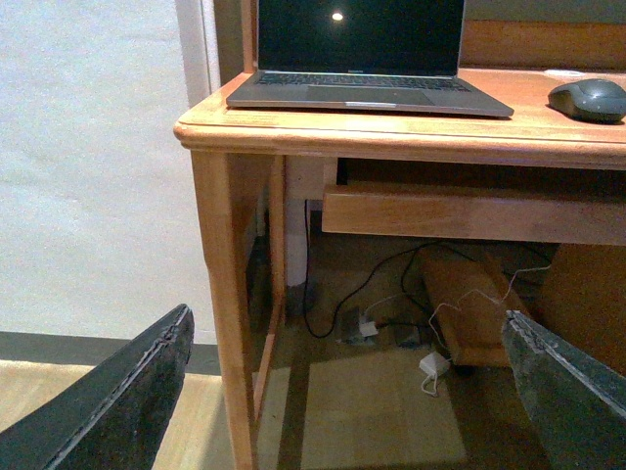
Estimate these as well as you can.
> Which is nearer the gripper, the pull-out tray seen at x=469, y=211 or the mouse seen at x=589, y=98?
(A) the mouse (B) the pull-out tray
B
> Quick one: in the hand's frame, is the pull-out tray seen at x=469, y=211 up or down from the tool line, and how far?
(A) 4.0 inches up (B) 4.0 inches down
B
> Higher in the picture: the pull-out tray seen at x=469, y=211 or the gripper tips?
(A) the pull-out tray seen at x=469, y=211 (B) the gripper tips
A
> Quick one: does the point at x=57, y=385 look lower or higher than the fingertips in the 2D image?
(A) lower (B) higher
A
